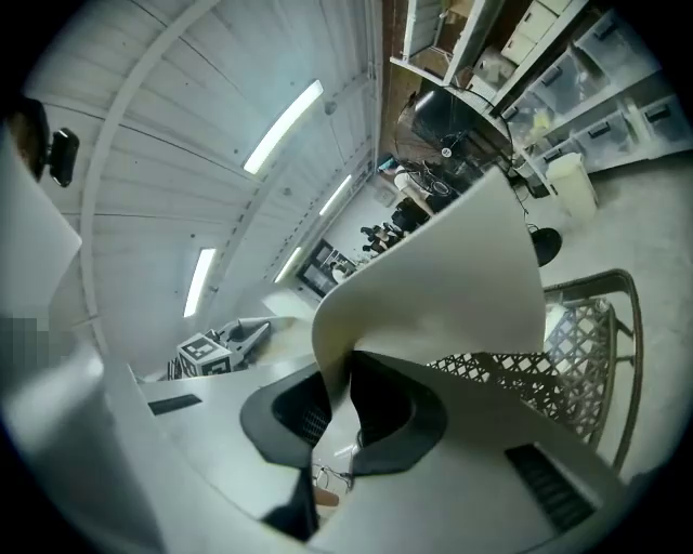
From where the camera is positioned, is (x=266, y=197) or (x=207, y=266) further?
(x=266, y=197)

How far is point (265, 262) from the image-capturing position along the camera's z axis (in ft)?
13.317

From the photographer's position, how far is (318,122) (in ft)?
6.370

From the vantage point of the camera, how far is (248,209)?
2271 millimetres

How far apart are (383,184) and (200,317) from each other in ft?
19.923

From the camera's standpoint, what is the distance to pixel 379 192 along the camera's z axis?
498.1cm

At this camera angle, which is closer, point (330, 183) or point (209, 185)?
point (209, 185)

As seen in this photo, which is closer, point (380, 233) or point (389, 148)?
point (380, 233)

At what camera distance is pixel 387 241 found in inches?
106.00

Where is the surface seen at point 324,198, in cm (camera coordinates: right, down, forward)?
(-62.5, -197.6, 411.6)

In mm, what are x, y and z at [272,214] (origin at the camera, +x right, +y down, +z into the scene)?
(-1494, -1150, 2982)

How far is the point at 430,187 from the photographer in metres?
1.476

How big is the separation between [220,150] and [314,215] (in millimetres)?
3015

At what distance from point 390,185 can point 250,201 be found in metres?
4.324

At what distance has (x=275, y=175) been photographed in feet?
7.067

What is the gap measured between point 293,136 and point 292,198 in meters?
1.351

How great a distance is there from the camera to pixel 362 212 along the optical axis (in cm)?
516.4
